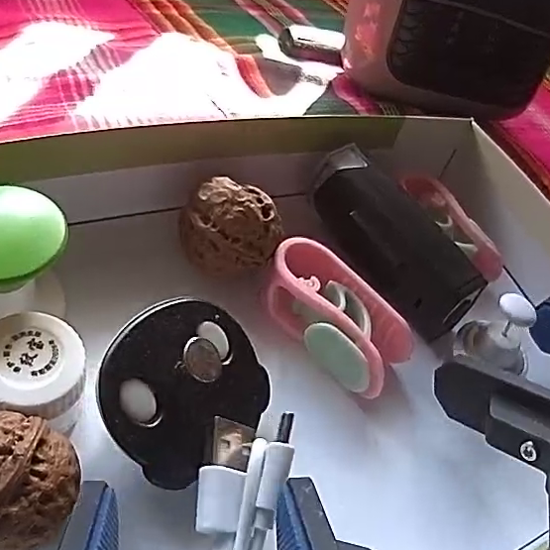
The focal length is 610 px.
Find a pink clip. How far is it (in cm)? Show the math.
Pixel: (318, 300)
Opposite edges: (274, 259), (386, 364)
Span in the image = sqrt((386 - 274)^2 + (364 - 259)^2) = 154 px
Real span ≈ 4.2 cm
Distance from the camera = focal length * real span / span in the image = 610 * 4.2 / 154 = 16.6 cm
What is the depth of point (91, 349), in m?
0.160
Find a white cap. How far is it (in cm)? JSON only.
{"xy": [32, 363], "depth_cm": 13.3}
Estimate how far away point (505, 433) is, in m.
0.132
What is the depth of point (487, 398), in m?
0.144
